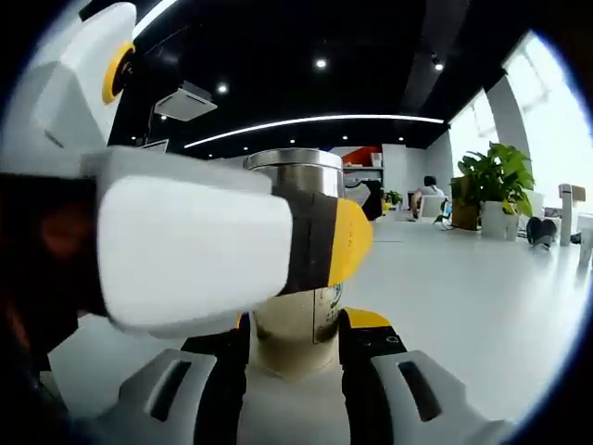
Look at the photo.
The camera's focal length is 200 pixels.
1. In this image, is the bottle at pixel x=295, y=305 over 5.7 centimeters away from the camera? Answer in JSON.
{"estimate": true}
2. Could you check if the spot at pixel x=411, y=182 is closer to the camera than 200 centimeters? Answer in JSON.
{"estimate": false}
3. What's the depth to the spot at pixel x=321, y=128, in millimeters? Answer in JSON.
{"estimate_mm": 4704}
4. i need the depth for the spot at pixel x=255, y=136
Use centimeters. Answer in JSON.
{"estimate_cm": 510.1}
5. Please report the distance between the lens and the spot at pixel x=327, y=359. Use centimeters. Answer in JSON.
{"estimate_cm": 9.3}
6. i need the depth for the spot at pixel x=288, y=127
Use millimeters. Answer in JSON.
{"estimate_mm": 4692}
